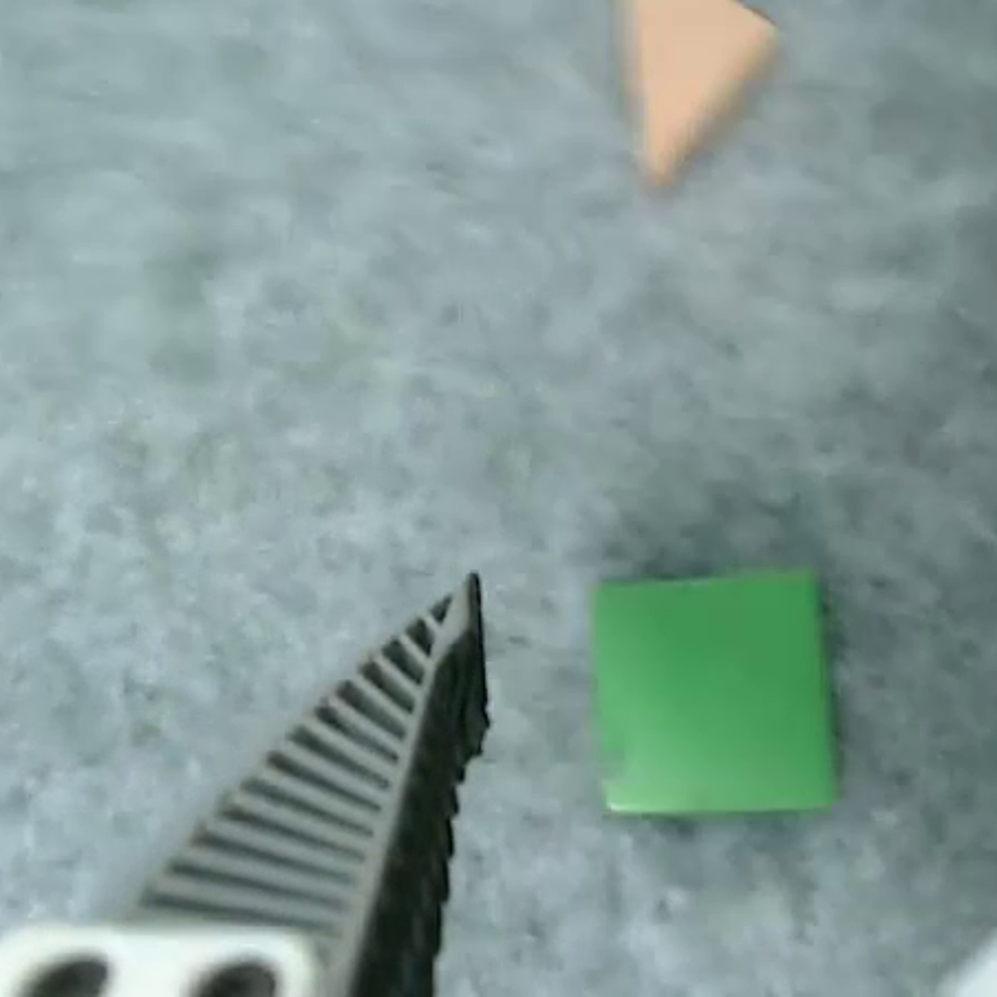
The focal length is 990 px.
Question: Confirm or deny: the green square is wider than 1.6cm.
Answer: Yes.

Question: Estimate how far from the lens the green square is. Measure in cm. Reply in plain English.
Answer: The depth is 15.1cm.

